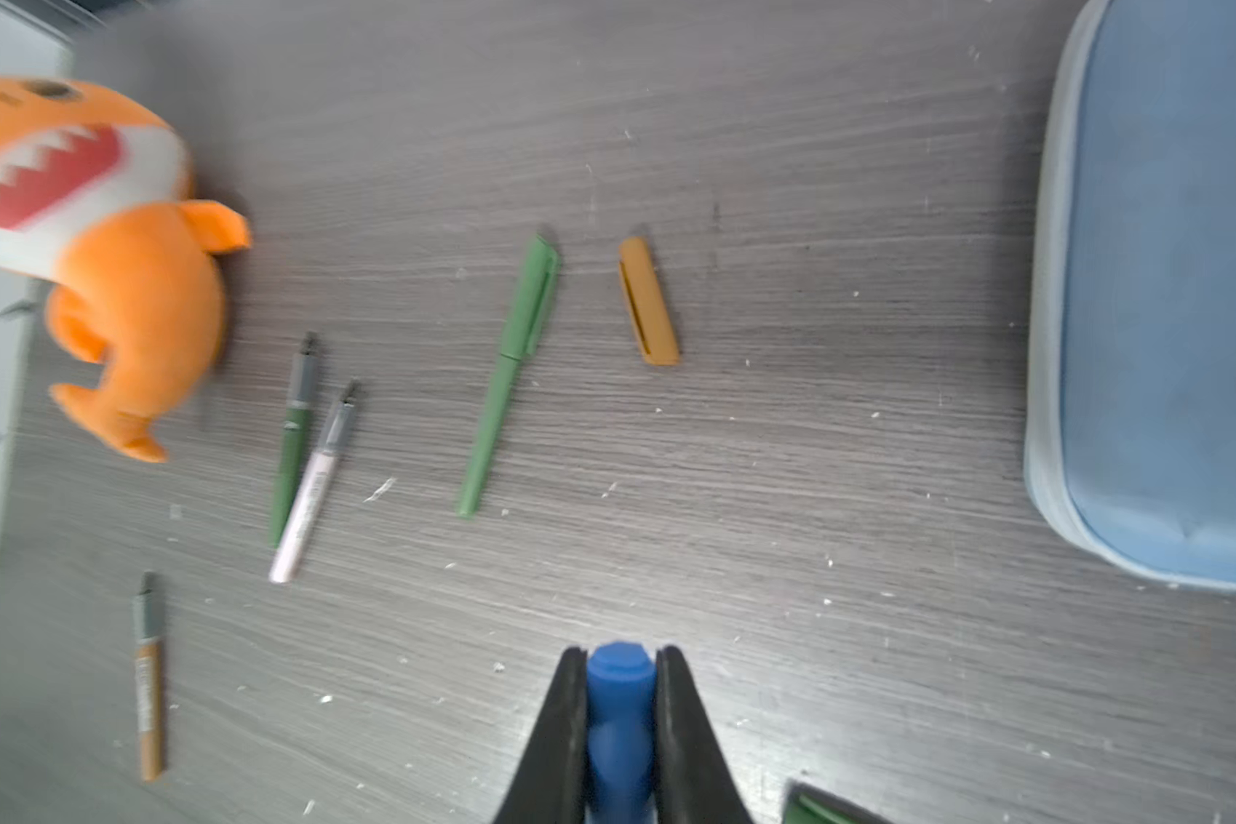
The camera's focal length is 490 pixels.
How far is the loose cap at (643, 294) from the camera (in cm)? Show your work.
Physical size ~ 5.9 cm
Endpoints: (627, 238), (664, 365)
Size in pixels = sqrt((664 - 627)**2 + (365 - 238)**2) = 132 px
Distance from the camera = focal length * physical size / size in pixels = 490 * 5.9 / 132 = 21.9 cm
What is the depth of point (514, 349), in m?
0.245
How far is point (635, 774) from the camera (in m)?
0.076
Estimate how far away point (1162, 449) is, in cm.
13.6
